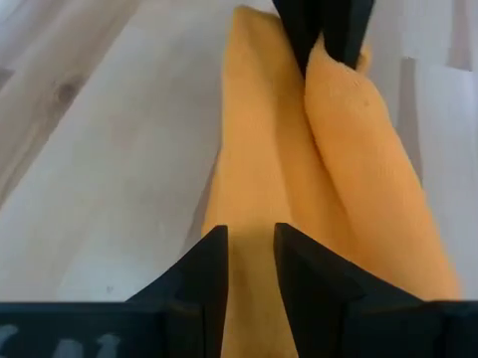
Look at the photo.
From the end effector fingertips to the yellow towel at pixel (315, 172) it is 4.6 cm.
